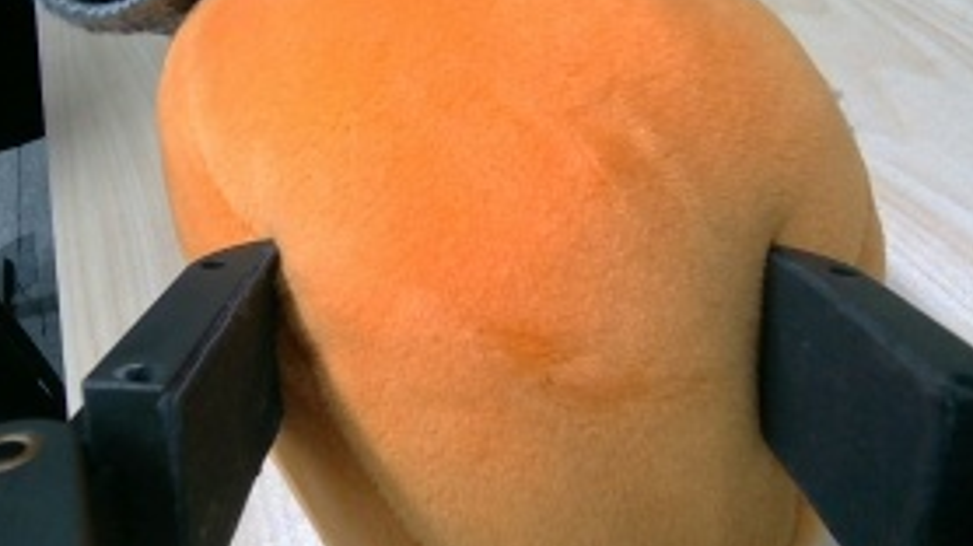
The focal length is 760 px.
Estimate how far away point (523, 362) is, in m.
0.086
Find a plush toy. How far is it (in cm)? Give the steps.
Location: (505, 292)
Endpoints: (284, 376), (850, 133)
Size in the image = √((850 - 284)² + (376 - 133)²) = 616 px
Actual size ≈ 8.1 cm
Distance from the camera = focal length · actual size / size in the image = 760 · 8.1 / 616 = 10.0 cm
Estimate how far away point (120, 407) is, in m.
0.063
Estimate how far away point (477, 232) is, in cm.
9.3
